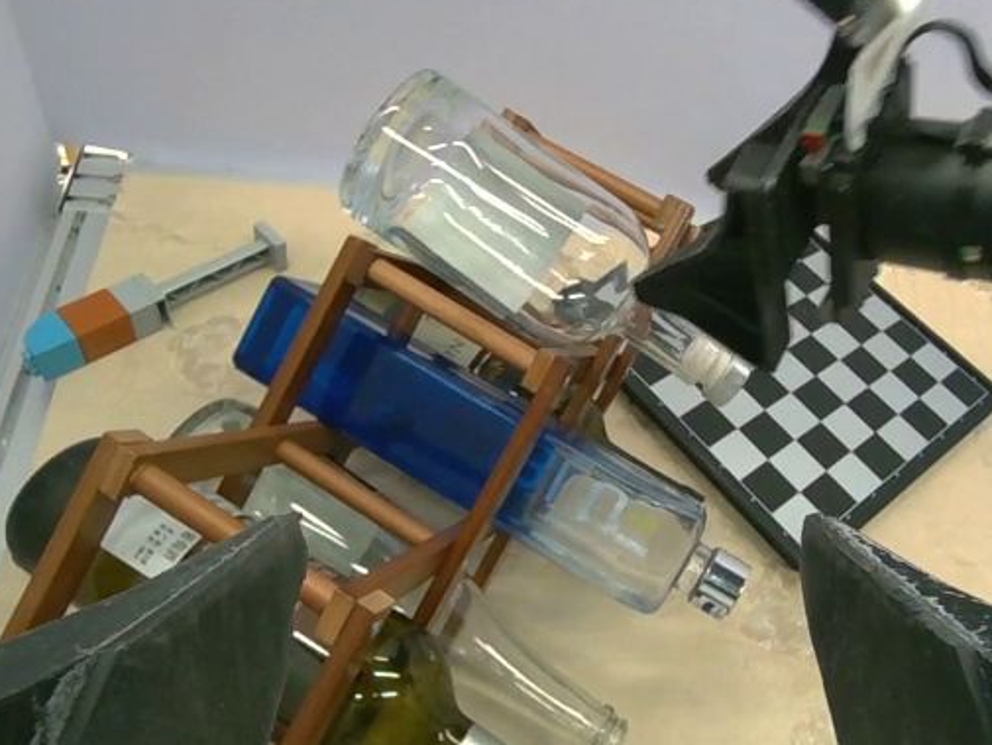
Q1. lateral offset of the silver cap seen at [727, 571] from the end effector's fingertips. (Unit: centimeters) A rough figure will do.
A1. 8 centimeters right, roughly.

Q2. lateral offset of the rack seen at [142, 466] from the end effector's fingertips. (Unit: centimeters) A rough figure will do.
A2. 17 centimeters left, roughly.

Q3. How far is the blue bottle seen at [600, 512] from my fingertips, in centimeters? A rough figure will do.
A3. Around 30 centimeters to the blue bottle seen at [600, 512].

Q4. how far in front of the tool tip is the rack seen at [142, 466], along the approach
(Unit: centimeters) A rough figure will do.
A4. 11 centimeters in the pointing direction.

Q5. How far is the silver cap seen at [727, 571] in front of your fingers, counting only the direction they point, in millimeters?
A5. Around 146 millimeters forward.

